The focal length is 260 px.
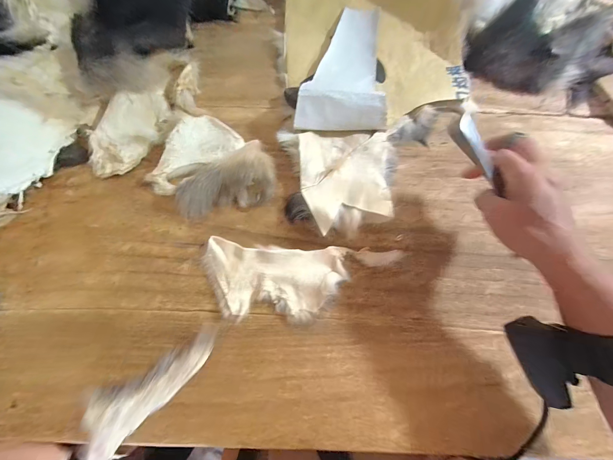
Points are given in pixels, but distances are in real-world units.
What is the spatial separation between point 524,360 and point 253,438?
0.901 feet

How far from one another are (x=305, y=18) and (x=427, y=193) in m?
0.36

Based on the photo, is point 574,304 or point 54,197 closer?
point 574,304

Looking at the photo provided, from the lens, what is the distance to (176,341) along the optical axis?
0.29 m

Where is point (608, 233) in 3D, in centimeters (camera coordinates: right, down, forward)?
(38.5, 0.4, 33.0)

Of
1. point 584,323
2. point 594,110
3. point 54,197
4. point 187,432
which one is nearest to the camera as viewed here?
point 584,323

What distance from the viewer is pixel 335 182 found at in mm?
334

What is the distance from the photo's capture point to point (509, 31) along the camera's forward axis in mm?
368

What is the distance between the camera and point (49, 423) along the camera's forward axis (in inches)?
10.48

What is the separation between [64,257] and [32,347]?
0.338ft

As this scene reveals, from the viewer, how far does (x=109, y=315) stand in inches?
11.79

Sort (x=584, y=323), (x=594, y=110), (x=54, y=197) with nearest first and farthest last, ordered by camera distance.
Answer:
(x=584, y=323) < (x=54, y=197) < (x=594, y=110)

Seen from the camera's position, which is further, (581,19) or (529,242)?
(581,19)

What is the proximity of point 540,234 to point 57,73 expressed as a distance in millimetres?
585

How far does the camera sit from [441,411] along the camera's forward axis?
10.68 inches

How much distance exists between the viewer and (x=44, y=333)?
0.29 metres

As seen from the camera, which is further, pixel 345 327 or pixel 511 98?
pixel 511 98

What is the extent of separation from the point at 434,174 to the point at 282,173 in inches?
8.32

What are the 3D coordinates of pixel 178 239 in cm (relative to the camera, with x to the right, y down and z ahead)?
(-16.4, 1.2, 33.2)

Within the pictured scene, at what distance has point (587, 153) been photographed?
1.192 feet

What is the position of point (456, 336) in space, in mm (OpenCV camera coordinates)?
(172, 122, 296)

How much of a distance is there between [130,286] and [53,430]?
0.501 ft

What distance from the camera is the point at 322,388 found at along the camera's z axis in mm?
280
